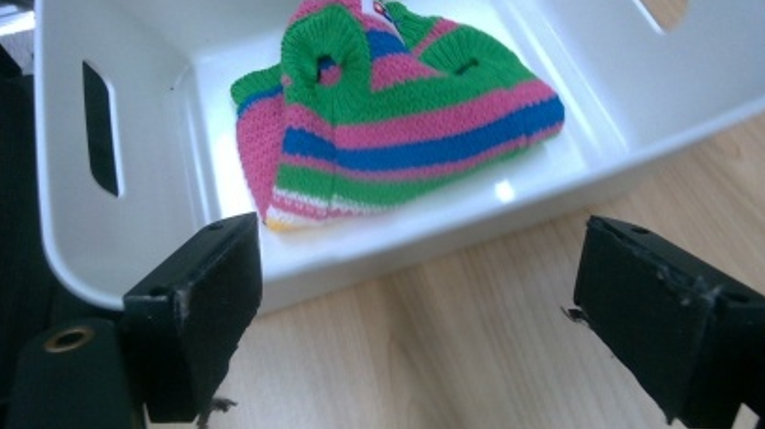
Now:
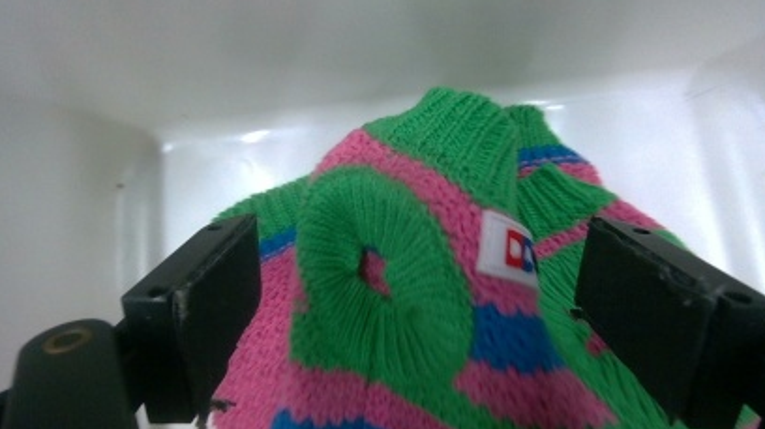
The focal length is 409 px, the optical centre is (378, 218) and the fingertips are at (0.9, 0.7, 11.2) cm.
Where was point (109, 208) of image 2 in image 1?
[168, 101]
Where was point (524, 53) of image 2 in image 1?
out of view
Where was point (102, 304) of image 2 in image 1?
[170, 155]
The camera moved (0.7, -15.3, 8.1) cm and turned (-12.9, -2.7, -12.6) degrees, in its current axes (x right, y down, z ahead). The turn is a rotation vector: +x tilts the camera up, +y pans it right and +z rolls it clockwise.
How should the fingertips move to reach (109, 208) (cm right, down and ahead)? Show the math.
Same point in image 1: (168, 101)
Lens distortion: small
Corrected for the turn = (168, 101) rotated by (12.9, 2.7, 12.6) degrees = (214, -50)
Shift in y = -50 - 208 = -258 px
Pixels from centre = -50 - 218 = -268 px
Depth = (focal length · move down - pixels from centre · move ahead) / shift = (409 · (-15.3) - (-268) · 8.1) / (-258) = (-6257.7 - (-2170.8)) / (-258) = -4086.9 / (-258) = 15.8 cm
Right of the camera = (x - centre x) · depth / focal length = (109 - 378) · 15.8 / 409 = -10.4 cm
Down from the camera = (y - centre y) · depth / focal length = (208 - 218) · 15.8 / 409 = -0.4 cm
From the fingertips = (right, down, depth) - fingertips = (-10.4, -0.4, 15.8) - (0.9, 0.7, 11.2) = (-11.3, -1.1, 4.6) cm
Between the fingers? no
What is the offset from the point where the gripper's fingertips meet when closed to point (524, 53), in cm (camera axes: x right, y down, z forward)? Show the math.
Same point in image 1: out of view, so can't triangulate
Estimated depth ≈ 13.8 cm
Right of the camera = (x - centre x) · depth / focal length = (524 - 378) · 13.8 / 409 = 4.9 cm
Down from the camera = (y - centre y) · depth / focal length = (53 - 218) · 13.8 / 409 = -5.6 cm
From the fingertips = (right, down, depth) - fingertips = (4.9, -5.6, 13.8) - (0.9, 0.7, 11.2) = (4.0, -6.3, 2.6) cm
Between the fingers? no
